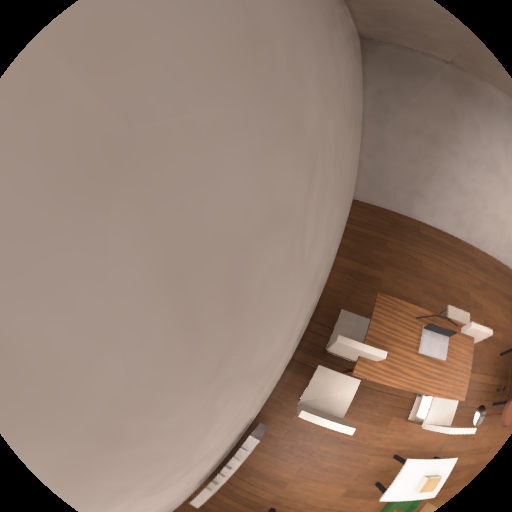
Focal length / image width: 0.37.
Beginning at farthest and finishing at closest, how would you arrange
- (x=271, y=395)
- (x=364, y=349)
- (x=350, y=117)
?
1. (x=271, y=395)
2. (x=364, y=349)
3. (x=350, y=117)

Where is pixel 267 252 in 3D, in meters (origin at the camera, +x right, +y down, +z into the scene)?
(0.021, -0.007, 0.350)

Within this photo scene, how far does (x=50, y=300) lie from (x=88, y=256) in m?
0.044

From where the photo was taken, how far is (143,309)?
14.5 cm

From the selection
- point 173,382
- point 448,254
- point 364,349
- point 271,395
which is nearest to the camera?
point 173,382

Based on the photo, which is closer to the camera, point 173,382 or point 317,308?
point 173,382

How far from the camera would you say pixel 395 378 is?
3.477 ft

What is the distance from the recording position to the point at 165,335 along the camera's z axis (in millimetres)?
178

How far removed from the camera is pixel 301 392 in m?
1.748

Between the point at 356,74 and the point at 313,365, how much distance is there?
3.114 meters

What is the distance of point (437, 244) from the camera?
7.985ft

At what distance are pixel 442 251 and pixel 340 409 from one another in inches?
131.80

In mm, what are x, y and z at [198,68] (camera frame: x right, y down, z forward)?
(-50, -163, 99)

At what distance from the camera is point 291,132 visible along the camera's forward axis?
28.1cm

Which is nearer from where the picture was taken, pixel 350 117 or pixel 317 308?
pixel 350 117

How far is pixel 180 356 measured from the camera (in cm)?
21.0

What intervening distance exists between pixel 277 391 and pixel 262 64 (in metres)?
2.495

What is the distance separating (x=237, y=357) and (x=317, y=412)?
1.379 m

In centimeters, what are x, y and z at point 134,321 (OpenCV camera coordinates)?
(-11.0, 5.9, 13.8)

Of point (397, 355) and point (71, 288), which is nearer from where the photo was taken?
point (71, 288)

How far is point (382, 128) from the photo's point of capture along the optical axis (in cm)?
208.9

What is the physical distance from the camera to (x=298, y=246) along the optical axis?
536mm

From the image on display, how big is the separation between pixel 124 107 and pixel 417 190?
161.37 inches
